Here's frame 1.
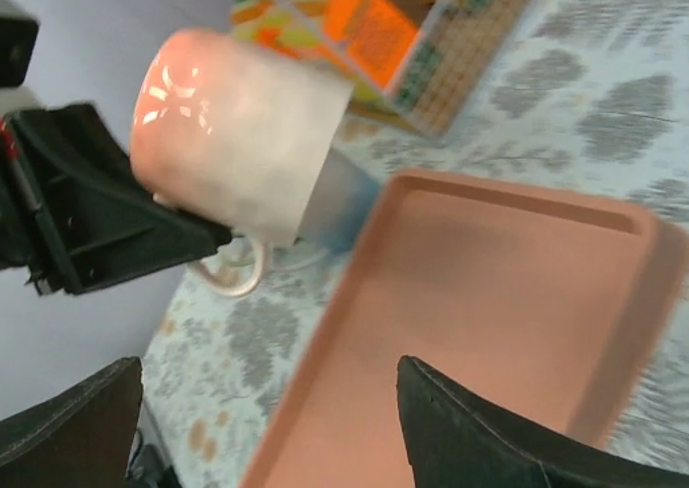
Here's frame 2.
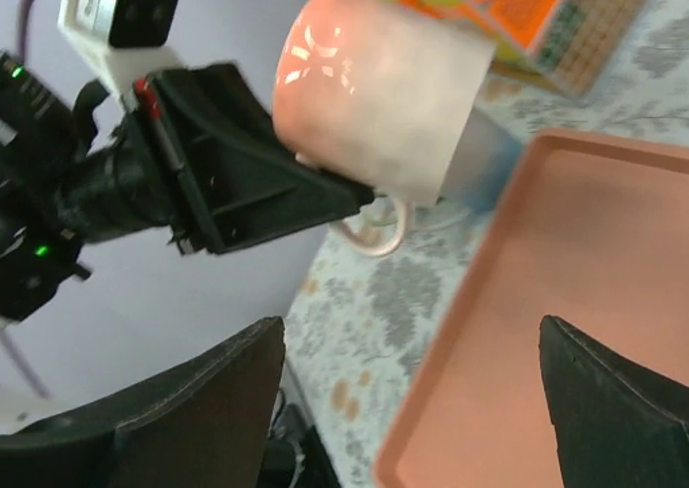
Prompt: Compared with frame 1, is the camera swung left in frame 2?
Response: Yes.

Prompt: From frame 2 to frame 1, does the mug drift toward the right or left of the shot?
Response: Left.

